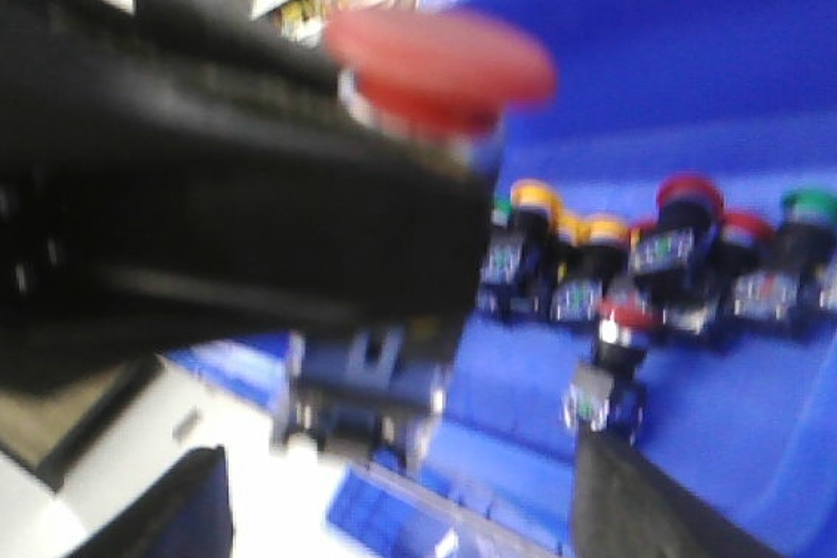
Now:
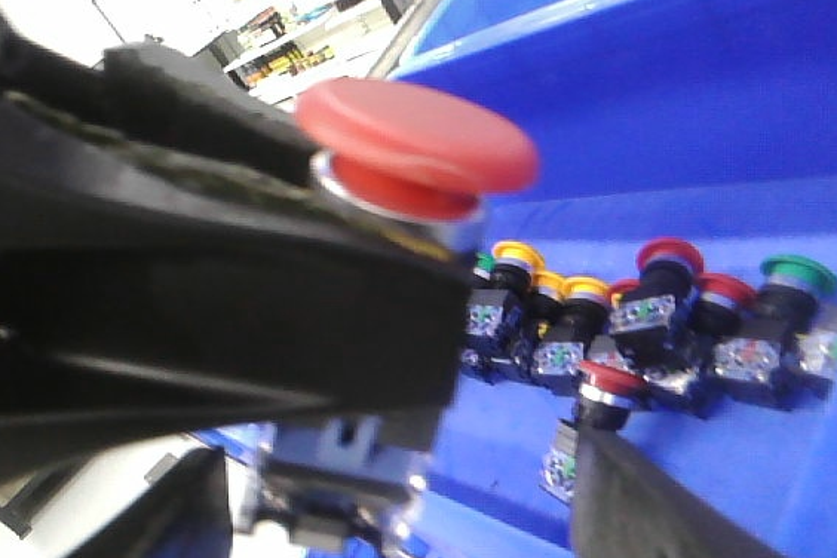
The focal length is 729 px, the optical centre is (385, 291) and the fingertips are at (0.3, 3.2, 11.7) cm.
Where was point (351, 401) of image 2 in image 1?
[375, 310]
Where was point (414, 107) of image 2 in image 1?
[434, 30]
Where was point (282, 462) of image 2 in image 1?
[311, 378]
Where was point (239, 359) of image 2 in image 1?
[265, 270]
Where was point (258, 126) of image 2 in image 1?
[284, 56]
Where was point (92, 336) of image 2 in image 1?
[135, 250]
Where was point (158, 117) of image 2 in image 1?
[189, 48]
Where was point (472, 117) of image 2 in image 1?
[491, 38]
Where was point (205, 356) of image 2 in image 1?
[233, 268]
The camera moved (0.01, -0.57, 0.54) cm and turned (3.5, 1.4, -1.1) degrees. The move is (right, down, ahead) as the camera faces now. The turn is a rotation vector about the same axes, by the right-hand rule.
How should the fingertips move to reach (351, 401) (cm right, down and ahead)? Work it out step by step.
In image 1: (375, 310)
Lens distortion: small
Without the rotation = (375, 310) rotated by (-3.5, -1.4, 1.1) degrees = (356, 354)
Disparity in y = 354 − 401 = -47 px
Pixels from centre = 354 − 291 = 63 px
Depth = (focal length × move down − pixels from centre × move ahead) ÷ disparity = (729 × (-0.57) − 63 × 0.54) ÷ (-47) = (-415.53 − 34.02) ÷ (-47) = -449.55 ÷ (-47) = 9.6 cm
Right of the camera = (x − centre x) × depth ÷ focal length = (351 − 385) × 9.6 ÷ 729 = -0.4 cm
Down from the camera = (y − centre y) × depth ÷ focal length = (401 − 291) × 9.6 ÷ 729 = 1.4 cm
From the fingertips = (right, down, depth) − fingertips = (-0.4, 1.4, 9.6) − (0.3, 3.2, 11.7) = (-0.7, -1.8, -2.1) cm
Between the fingers? no
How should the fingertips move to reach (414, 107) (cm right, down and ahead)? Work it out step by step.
In image 1: (434, 30)
Lens distortion: small
Without the rotation = (434, 30) rotated by (-3.5, -1.4, 1.1) degrees = (420, 80)
Disparity in y = 80 − 107 = -27 px
Pixels from centre = 80 − 291 = -211 px
Depth = (focal length × move down − pixels from centre × move ahead) ÷ disparity = (729 × (-0.57) − (-211) × 0.54) ÷ (-27) = (-415.53 − (-113.94)) ÷ (-27) = -301.59 ÷ (-27) = 11.2 cm
Right of the camera = (x − centre x) × depth ÷ focal length = (414 − 385) × 11.2 ÷ 729 = 0.4 cm
Down from the camera = (y − centre y) × depth ÷ focal length = (107 − 291) × 11.2 ÷ 729 = -2.8 cm
From the fingertips = (right, down, depth) − fingertips = (0.4, -2.8, 11.2) − (0.3, 3.2, 11.7) = (0.1, -6.0, -0.5) cm
Between the fingers? no
